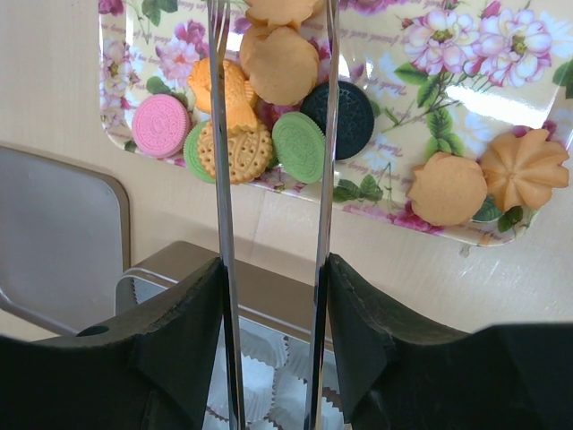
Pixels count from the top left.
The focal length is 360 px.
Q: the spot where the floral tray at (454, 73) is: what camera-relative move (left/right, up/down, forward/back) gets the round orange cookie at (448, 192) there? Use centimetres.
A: right 0.1, then up 6.5, then back 0.5
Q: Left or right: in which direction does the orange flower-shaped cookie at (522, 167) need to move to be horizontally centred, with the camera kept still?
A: left
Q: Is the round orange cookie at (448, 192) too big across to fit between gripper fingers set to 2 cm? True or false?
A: True.
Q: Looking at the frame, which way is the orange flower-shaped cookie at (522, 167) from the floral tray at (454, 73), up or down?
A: down
